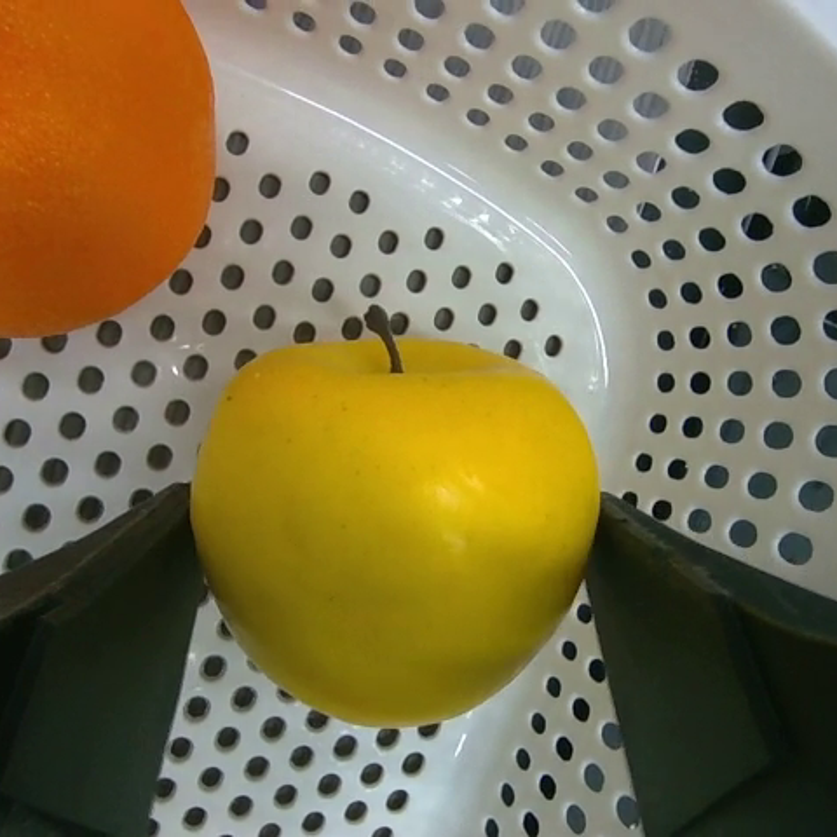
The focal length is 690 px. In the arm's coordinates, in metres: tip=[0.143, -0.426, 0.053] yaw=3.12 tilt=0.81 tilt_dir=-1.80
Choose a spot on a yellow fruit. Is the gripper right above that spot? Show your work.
Yellow fruit: pixel (389, 489)
Where the gripper would land: (392, 506)
Gap right in the picture ≈ -0.011 m
Gap up in the picture ≈ 0.014 m
Picture right, in the arm's axes = (cos(yaw), sin(yaw)) = (cos(3.12), sin(3.12)) = (-1.000, 0.022)
Picture up, in the arm's axes = (-sin(yaw), cos(yaw)) = (-0.022, -1.000)
Move = gap right * picture right + gap up * picture up = -0.011 * (-1.000, 0.022) + 0.014 * (-0.022, -1.000) = (0.011, -0.014) m
New position = tip + move = (0.143, -0.426) + (0.011, -0.014) = (0.154, -0.440) m
Length of the move = sqrt(0.011^2 + (-0.014)^2) = 0.018 m
Lined up (within 0.02 m)? 0.018 < 0.02, so yes
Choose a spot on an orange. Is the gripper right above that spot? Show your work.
Orange: pixel (23, 157)
Where the gripper would land: (392, 506)
Gap right in the picture ≈ -0.060 m
Gap up in the picture ≈ 0.060 m
Picture right, in the arm's axes = (cos(yaw), sin(yaw)) = (cos(3.12), sin(3.12)) = (-1.000, 0.022)
Picture up, in the arm's axes = (-sin(yaw), cos(yaw)) = (-0.022, -1.000)
Move = gap right * picture right + gap up * picture up = -0.060 * (-1.000, 0.022) + 0.060 * (-0.022, -1.000) = (0.059, -0.061) m
New position = tip + move = (0.143, -0.426) + (0.059, -0.061) = (0.202, -0.487) m
Length of the move = sqrt(0.059^2 + (-0.061)^2) = 0.085 m
Lined up (within 0.02 m)? 0.085 >= 0.02, so no
